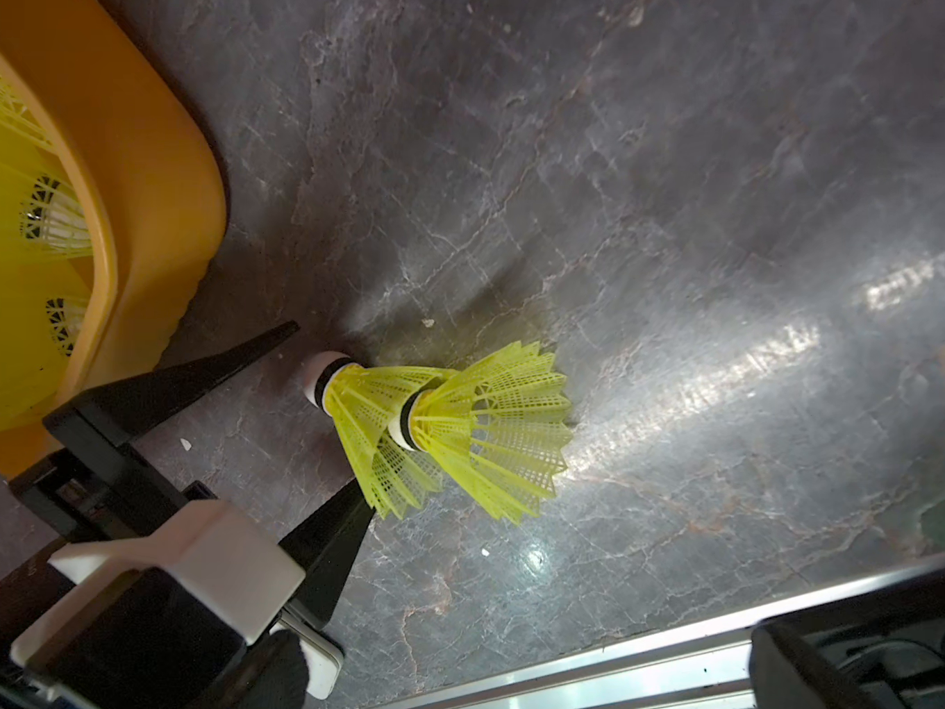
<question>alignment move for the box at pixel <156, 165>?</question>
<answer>14.1 cm left, then 8.1 cm up</answer>
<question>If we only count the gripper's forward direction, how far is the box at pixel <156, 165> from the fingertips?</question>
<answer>about 12.9 cm</answer>
